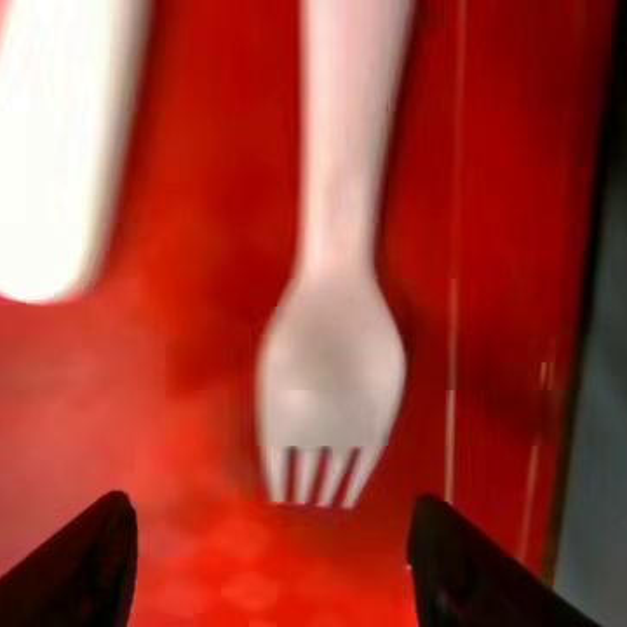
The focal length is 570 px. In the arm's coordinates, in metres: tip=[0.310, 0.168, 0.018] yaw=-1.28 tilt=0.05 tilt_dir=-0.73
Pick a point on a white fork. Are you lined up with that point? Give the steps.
White fork: pixel (333, 350)
Where the gripper would land: (267, 444)
Gap right in the image ≈ 0.012 m
Gap up in the image ≈ 0.023 m
Image right, in the arm's axes = (cos(yaw), sin(yaw)) = (cos(-1.28), sin(-1.28)) = (0.287, -0.958)
Image up, in the arm's axes = (-sin(yaw), cos(yaw)) = (0.958, 0.287)
Move = gap right × image right + gap up × image up = 0.012 × (0.287, -0.958) + 0.023 × (0.958, 0.287) = (0.025, -0.005) m
New position = tip + move = (0.310, 0.168) + (0.025, -0.005) = (0.335, 0.163) m
Distance to move = √(0.025² + (-0.005)²) = 0.025 m
Lined up (within 0.02 m)? 0.025 ≥ 0.02, so no
